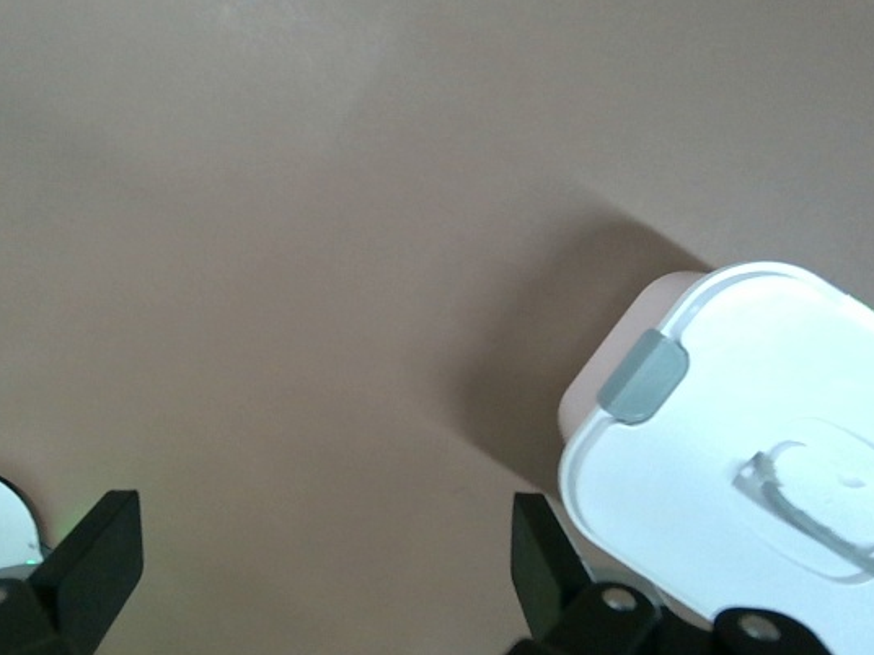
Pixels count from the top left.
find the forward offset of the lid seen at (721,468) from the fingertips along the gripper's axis 26.6 cm
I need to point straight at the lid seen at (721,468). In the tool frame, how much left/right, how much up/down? right by 25.8 cm, down by 8.8 cm
